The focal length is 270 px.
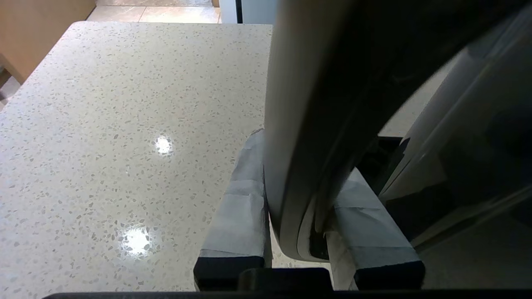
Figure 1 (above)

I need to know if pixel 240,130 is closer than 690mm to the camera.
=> yep
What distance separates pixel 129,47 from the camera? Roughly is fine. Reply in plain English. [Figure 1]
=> I'd estimate 382mm.
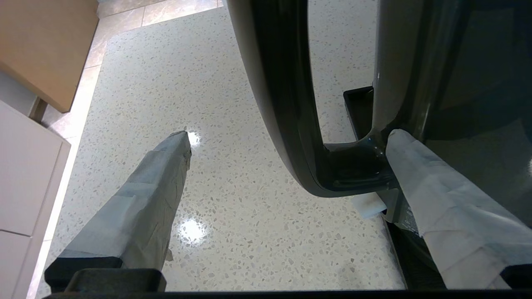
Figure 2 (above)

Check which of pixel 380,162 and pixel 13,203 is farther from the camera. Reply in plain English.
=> Pixel 13,203 lies farther out.
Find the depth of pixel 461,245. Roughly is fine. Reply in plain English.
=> The camera is 82mm from pixel 461,245.
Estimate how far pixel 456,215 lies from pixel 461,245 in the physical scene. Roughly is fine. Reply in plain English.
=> Estimated: 9mm.
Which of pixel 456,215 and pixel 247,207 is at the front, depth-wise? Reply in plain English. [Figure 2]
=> pixel 456,215
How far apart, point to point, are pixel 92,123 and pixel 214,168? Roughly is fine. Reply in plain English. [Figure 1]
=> 157mm
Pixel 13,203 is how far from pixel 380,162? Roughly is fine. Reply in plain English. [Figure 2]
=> ~1563mm
